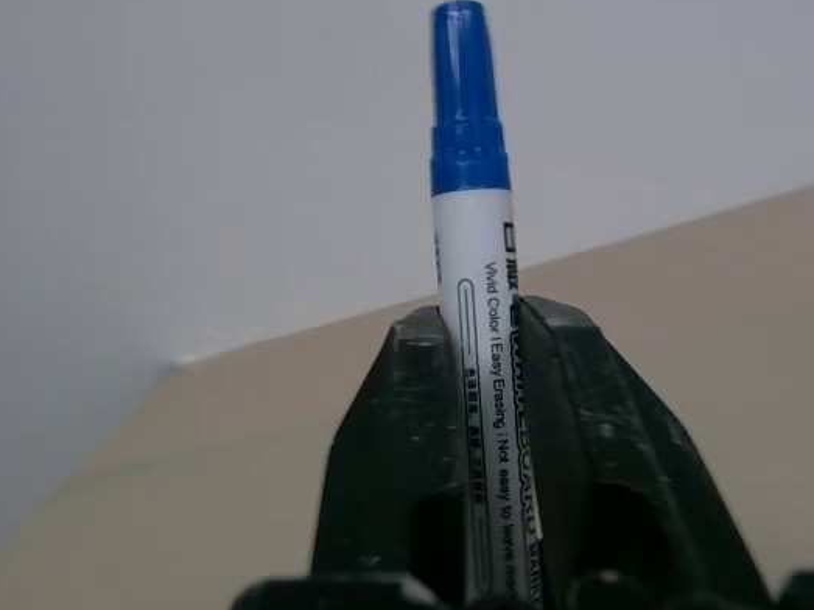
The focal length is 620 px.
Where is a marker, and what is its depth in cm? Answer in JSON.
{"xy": [472, 189], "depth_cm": 9.6}
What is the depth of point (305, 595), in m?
0.05
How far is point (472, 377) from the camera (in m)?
0.09
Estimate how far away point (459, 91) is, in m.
0.10
